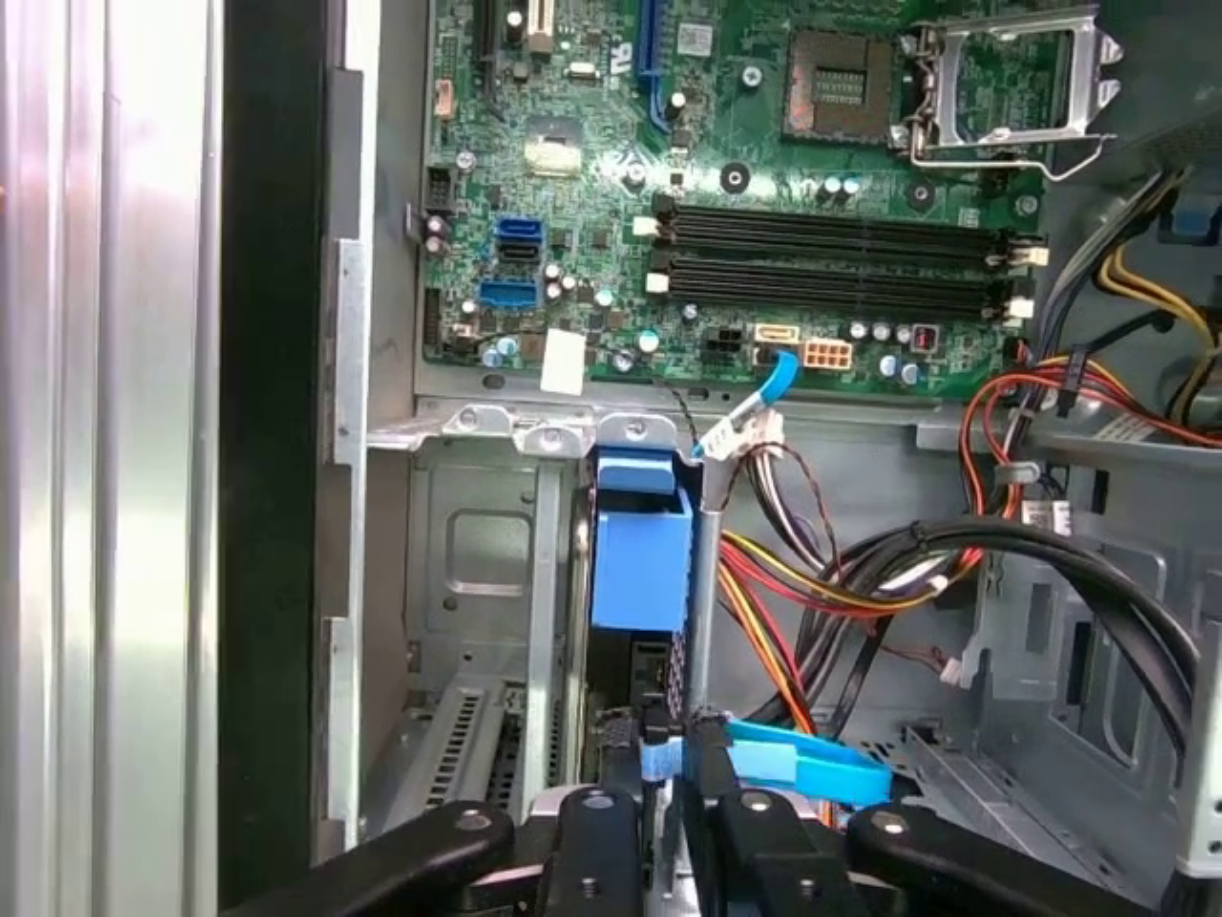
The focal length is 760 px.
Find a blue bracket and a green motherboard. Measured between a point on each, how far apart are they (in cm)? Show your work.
Blue bracket: pixel (642, 505), depth ≈ 17.0 cm
Green motherboard: pixel (663, 205), depth ≈ 28.9 cm
Gap across the image ≈ 11.0 cm
Depth gap = 28.9 − 17.0 = 11.9 cm
Straight-line distance = √(gap across the image² + depth gap²) = √(11.0² + 11.9²) = 16.2 cm
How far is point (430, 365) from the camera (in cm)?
31.1
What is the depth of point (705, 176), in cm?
30.2
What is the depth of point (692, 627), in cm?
18.2
